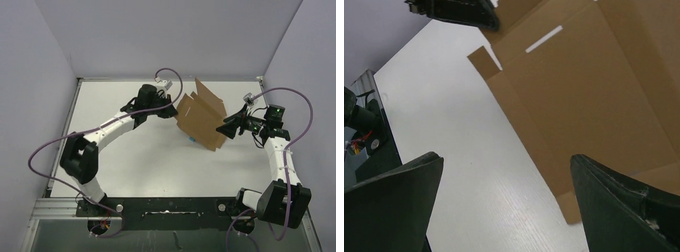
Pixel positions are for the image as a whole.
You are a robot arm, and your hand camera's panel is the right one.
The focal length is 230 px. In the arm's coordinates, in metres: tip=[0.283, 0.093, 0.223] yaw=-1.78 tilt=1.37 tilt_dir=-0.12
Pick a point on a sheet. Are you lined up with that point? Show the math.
Sheet: at (585, 91)
Spot straight below the gripper: (569, 205)
Offset right in the picture ~ 0.053 m
Offset up in the picture ~ 0.105 m
Picture right, in the arm's axes = (cos(yaw), sin(yaw)) = (cos(-1.78), sin(-1.78)) = (-0.208, -0.978)
Picture up, in the arm's axes = (-sin(yaw), cos(yaw)) = (0.978, -0.208)
Move = offset right * picture right + offset up * picture up = 0.053 * (-0.208, -0.978) + 0.105 * (0.978, -0.208) = (0.092, -0.074) m
Goal = tip + move = (0.283, 0.093) + (0.092, -0.074) = (0.375, 0.019) m
Length of the move = sqrt(0.092**2 + (-0.074)**2) = 0.118 m
Lined up (within 0.02 m)? 0.118 >= 0.02, so no
